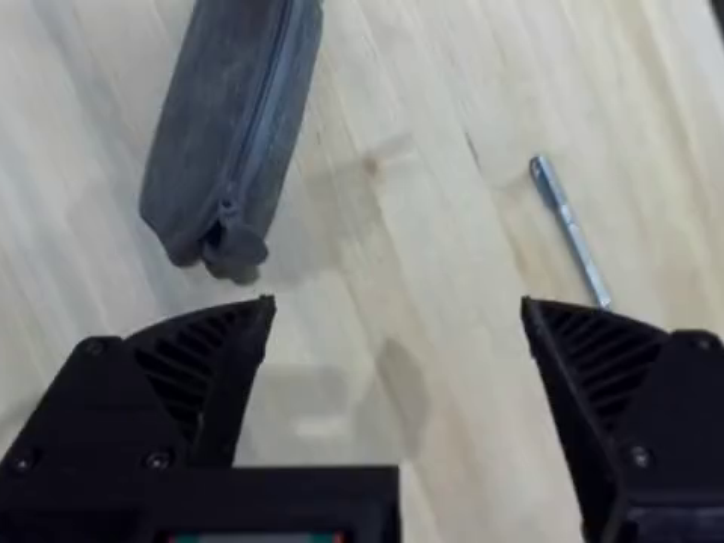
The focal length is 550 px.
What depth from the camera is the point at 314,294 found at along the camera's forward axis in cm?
37.8

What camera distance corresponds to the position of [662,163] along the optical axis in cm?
48.6

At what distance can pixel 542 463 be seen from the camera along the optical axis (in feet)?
1.393

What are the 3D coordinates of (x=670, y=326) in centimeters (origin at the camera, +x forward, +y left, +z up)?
(47.5, -27.3, -4.9)

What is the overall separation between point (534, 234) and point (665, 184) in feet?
0.503

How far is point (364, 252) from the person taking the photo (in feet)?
1.282

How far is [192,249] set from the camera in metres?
0.317

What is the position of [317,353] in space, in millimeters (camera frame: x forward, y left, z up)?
(375, 30, -55)

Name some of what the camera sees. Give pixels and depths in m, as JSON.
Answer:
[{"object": "bag", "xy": [230, 122], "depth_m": 0.284}]

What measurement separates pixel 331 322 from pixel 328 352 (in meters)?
0.020

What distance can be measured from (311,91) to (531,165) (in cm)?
18.4

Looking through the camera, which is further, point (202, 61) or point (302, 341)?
point (302, 341)

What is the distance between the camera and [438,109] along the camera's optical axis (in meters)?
0.419

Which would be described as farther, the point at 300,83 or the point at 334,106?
the point at 334,106

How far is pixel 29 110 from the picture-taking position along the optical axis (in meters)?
0.336

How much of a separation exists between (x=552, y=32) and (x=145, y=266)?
0.374 meters

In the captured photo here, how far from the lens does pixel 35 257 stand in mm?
329

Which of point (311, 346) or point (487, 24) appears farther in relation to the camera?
point (487, 24)
